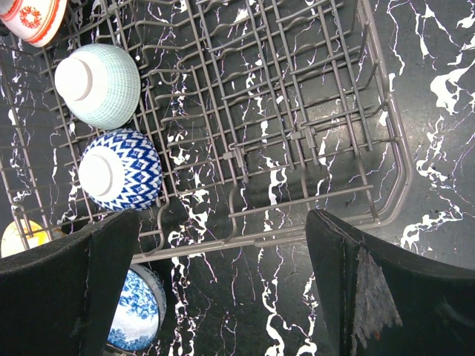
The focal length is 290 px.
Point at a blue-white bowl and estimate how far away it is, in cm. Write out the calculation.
Position in the image: (121, 167)
Edges: (79, 170), (161, 170)
Apparent span = 161 − 79 = 82 px
Actual span ≈ 9.6 cm
Distance from the camera = focal length × actual span ÷ apparent span = 290 × 9.6 ÷ 82 = 34.0 cm
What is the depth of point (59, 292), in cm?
8.0
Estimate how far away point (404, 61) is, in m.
0.288
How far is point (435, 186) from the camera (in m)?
0.292
